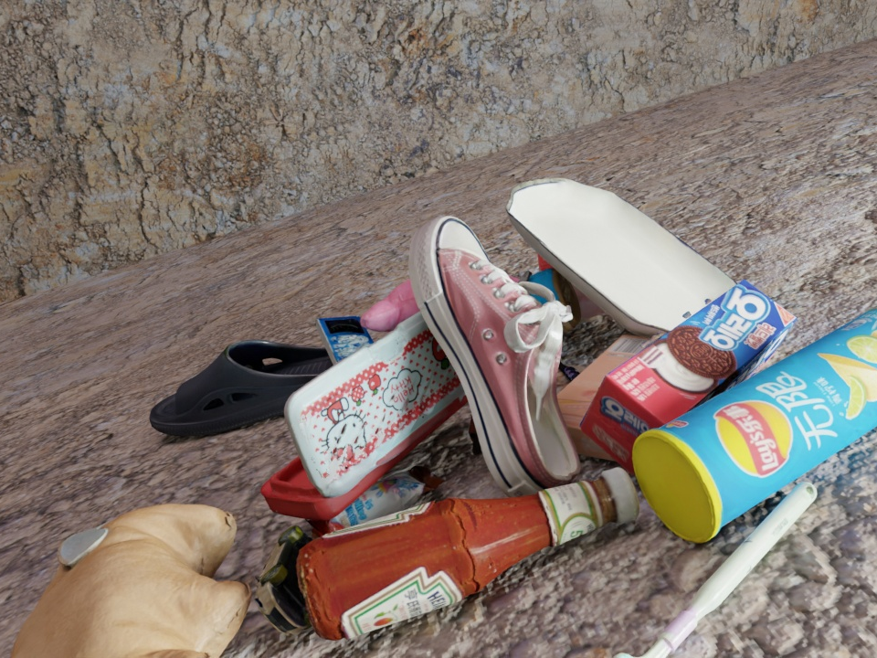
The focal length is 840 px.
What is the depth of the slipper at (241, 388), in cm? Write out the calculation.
Edge pixels: (149, 414), (328, 356)
True span across the view ≈ 20.7 cm
Apparent span = sqrt((328 - 149)^2 + (414 - 356)^2) = 188 px
Distance from the camera = focal length * true span / apparent span = 840 * 20.7 / 188 = 92.5 cm
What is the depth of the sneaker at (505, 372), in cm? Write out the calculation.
Edge pixels: (447, 215), (564, 484)
True span across the view ≈ 21.3 cm
Apparent span = sqrt((564 - 447)^2 + (484 - 215)^2) = 293 px
Distance from the camera = focal length * true span / apparent span = 840 * 21.3 / 293 = 61.1 cm
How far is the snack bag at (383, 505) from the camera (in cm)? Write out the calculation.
Edge pixels: (313, 533), (440, 477)
True span across the view ≈ 10.2 cm
Apparent span = sqrt((440 - 313)^2 + (533 - 477)^2) = 139 px
Distance from the camera = focal length * true span / apparent span = 840 * 10.2 / 139 = 61.6 cm
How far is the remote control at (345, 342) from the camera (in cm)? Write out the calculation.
Edge pixels: (321, 318), (343, 359)
True span across the view ≈ 5.0 cm
Apparent span = sqrt((343 - 321)^2 + (359 - 318)^2) = 47 px
Distance from the camera = focal length * true span / apparent span = 840 * 5.0 / 47 = 89.4 cm
